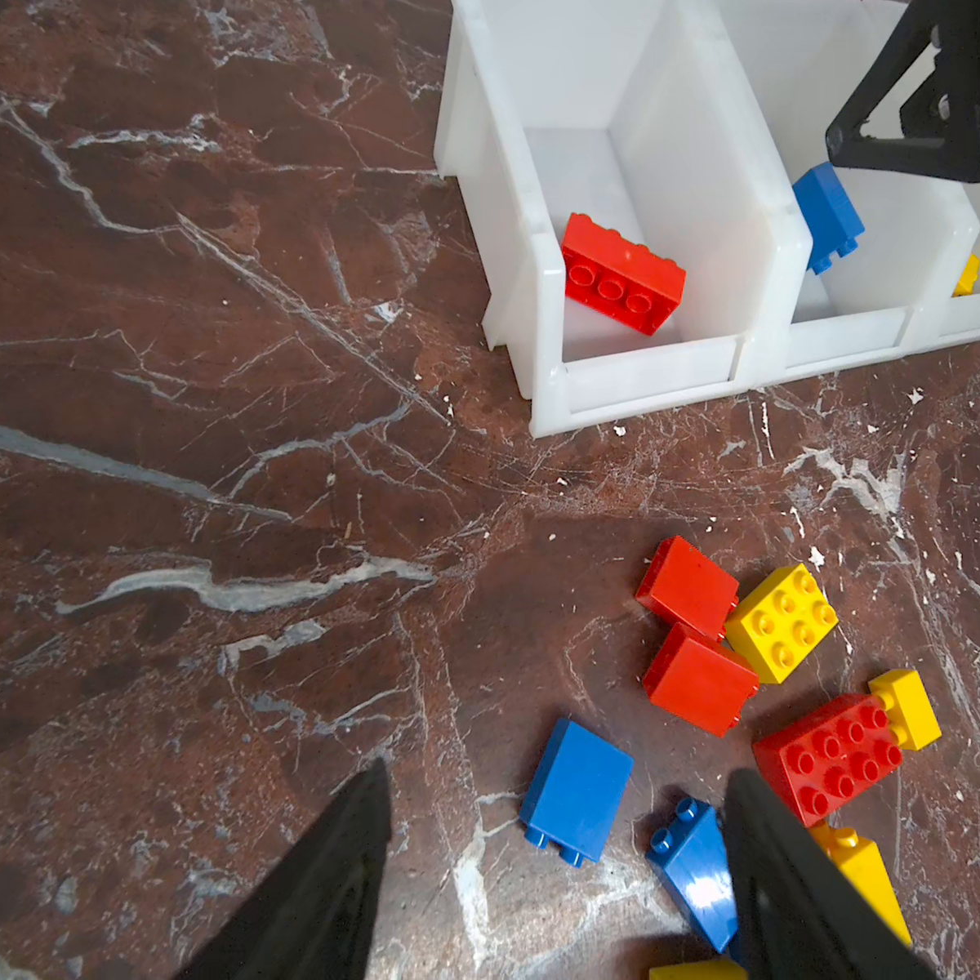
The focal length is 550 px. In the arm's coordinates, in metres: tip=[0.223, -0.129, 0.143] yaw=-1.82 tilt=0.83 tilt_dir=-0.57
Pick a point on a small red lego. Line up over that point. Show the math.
Small red lego: at (697, 682)
Where the gripper would land: (436, 735)
Offset right in the image ≈ 0.106 m
Offset up in the image ≈ 0.018 m
Image right, in the arm's axes = (cos(yaw), sin(yaw)) = (cos(-1.82), sin(-1.82)) = (-0.247, -0.969)
Image up, in the arm's axes = (-sin(yaw), cos(yaw)) = (0.969, -0.247)
Move = offset right × image right + offset up × image up = 0.106 × (-0.247, -0.969) + 0.018 × (0.969, -0.247) = (-0.009, -0.107) m
New position = tip + move = (0.223, -0.129) + (-0.009, -0.107) = (0.214, -0.236) m
Length of the move = √((-0.009)² + (-0.107)²) = 0.107 m
Lined up to begin with (within 0.02 m)? 0.107 ≥ 0.02, so no
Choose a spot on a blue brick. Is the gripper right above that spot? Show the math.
Blue brick: at (583, 773)
Where the gripper would land: (436, 735)
Offset right in the image ≈ 0.056 m
Offset up in the image ≈ -0.014 m
Image right, in the arm's axes = (cos(yaw), sin(yaw)) = (cos(-1.82), sin(-1.82)) = (-0.247, -0.969)
Image up, in the arm's axes = (-sin(yaw), cos(yaw)) = (0.969, -0.247)
Move = offset right × image right + offset up × image up = 0.056 × (-0.247, -0.969) + (-0.014) × (0.969, -0.247) = (-0.027, -0.051) m
New position = tip + move = (0.223, -0.129) + (-0.027, -0.051) = (0.196, -0.180) m
Length of the move = √((-0.027)² + (-0.051)²) = 0.058 m
Lined up (within 0.02 m)? 0.058 ≥ 0.02, so no
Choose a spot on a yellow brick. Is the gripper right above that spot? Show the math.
Yellow brick: at (784, 617)
Where the gripper would land: (436, 735)
Offset right in the image ≈ 0.157 m
Offset up in the image ≈ 0.044 m
Image right, in the arm's axes = (cos(yaw), sin(yaw)) = (cos(-1.82), sin(-1.82)) = (-0.247, -0.969)
Image up, in the arm's axes = (-sin(yaw), cos(yaw)) = (0.969, -0.247)
Move = offset right × image right + offset up × image up = 0.157 × (-0.247, -0.969) + 0.044 × (0.969, -0.247) = (0.004, -0.163) m
New position = tip + move = (0.223, -0.129) + (0.004, -0.163) = (0.227, -0.292) m
Length of the move = √(0.004² + (-0.163)²) = 0.163 m
Lined up (within 0.02 m)? 0.163 ≥ 0.02, so no
